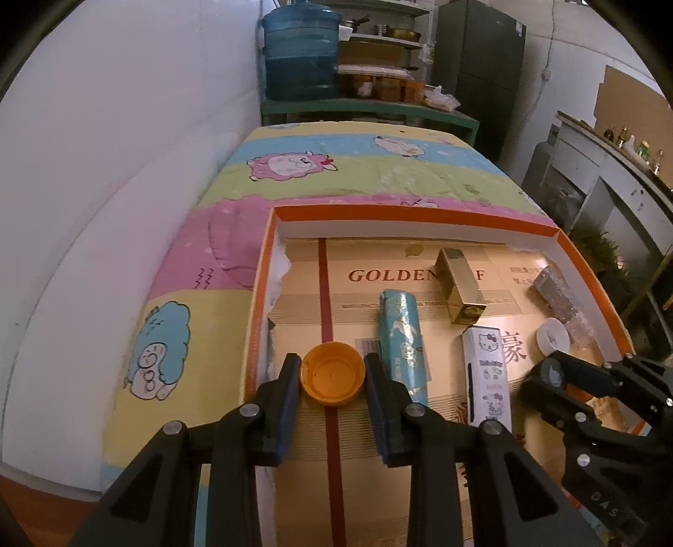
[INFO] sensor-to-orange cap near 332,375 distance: 12 centimetres
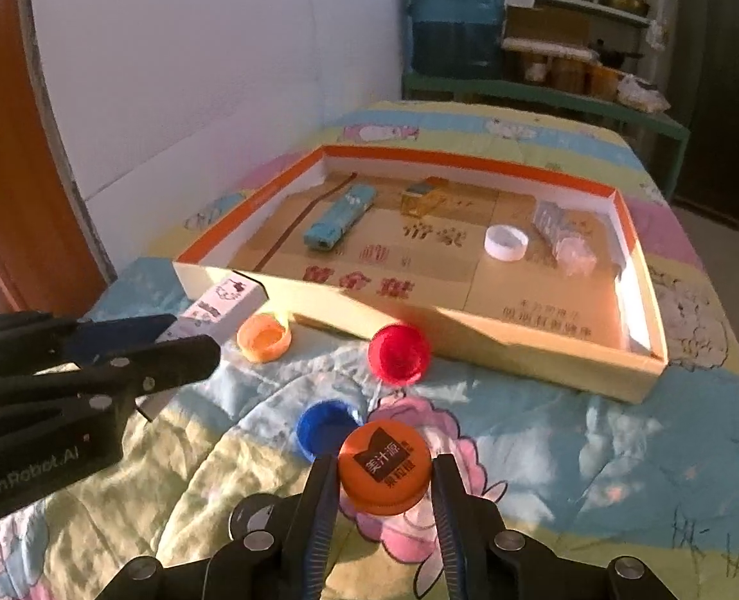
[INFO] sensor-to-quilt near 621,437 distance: 16 centimetres
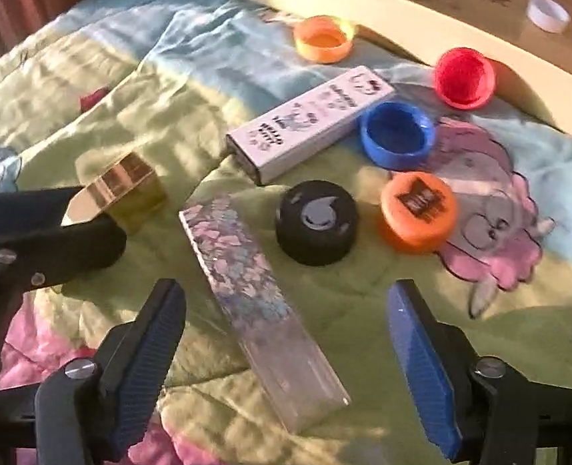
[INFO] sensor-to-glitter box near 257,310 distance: 12 centimetres
